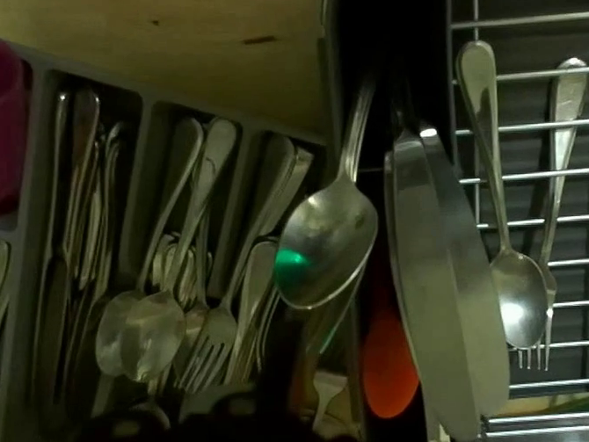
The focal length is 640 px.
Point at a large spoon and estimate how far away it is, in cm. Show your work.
Location: (518, 274)
Opposite edges: (467, 43), (534, 345)
Span in the image = √((534 - 467)² + (345 - 43)²) = 309 px
Real span ≈ 19.3 cm
Depth = focal length · real span / span in the image = 640 · 19.3 / 309 = 40.0 cm
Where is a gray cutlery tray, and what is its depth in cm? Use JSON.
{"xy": [150, 109], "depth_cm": 39.0}
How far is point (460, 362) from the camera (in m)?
0.253
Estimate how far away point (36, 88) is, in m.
0.384
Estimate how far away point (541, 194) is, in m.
0.411
